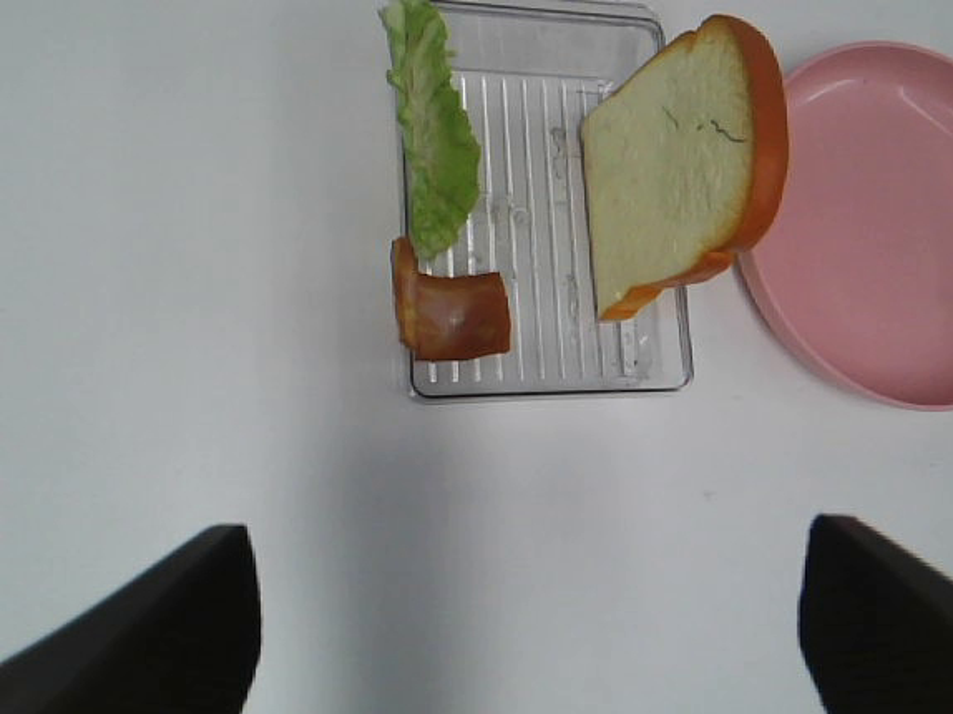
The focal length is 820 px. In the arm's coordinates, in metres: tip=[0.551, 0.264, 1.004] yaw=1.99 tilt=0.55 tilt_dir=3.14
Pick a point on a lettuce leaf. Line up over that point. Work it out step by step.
Lettuce leaf: pixel (440, 145)
Where the gripper would land: (370, 503)
Error right in the image: about 0.024 m
Error up in the image: about 0.170 m
Image right, in the arm's axes = (cos(yaw), sin(yaw)) = (cos(1.99), sin(1.99)) = (-0.407, 0.913)
Image up, in the arm's axes = (-sin(yaw), cos(yaw)) = (-0.913, -0.407)
Move = error right * image right + error up * image up = 0.024 * (-0.407, 0.913) + 0.170 * (-0.913, -0.407) = (-0.165, -0.047) m
Target = tip + move = (0.551, 0.264) + (-0.165, -0.047) = (0.386, 0.217) m
Distance to move = sqrt((-0.165)^2 + (-0.047)^2) = 0.172 m
Lined up before moving (within 0.02 m)? 0.172 >= 0.02, so no
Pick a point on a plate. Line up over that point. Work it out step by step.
Plate: pixel (905, 273)
Where the gripper would land: (370, 503)
Error right in the image: about 0.297 m
Error up in the image: about 0.134 m
Image right, in the arm's axes = (cos(yaw), sin(yaw)) = (cos(1.99), sin(1.99)) = (-0.407, 0.913)
Image up, in the arm's axes = (-sin(yaw), cos(yaw)) = (-0.913, -0.407)
Move = error right * image right + error up * image up = 0.297 * (-0.407, 0.913) + 0.134 * (-0.913, -0.407) = (-0.243, 0.217) m
Target = tip + move = (0.551, 0.264) + (-0.243, 0.217) = (0.308, 0.481) m
Distance to move = sqrt((-0.243)^2 + 0.217^2) = 0.326 m
Lined up before moving (within 0.02 m)? 0.326 >= 0.02, so no
